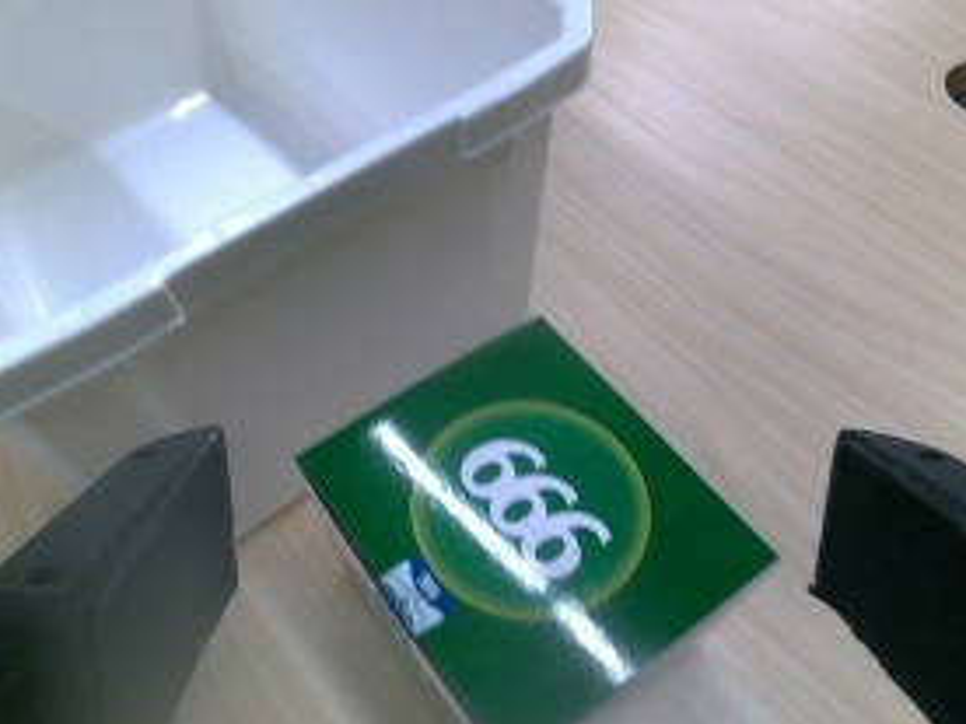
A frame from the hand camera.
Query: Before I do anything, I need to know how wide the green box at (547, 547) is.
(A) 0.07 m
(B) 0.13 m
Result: (A) 0.07 m
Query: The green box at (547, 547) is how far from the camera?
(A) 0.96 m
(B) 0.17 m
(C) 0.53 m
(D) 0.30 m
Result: (B) 0.17 m
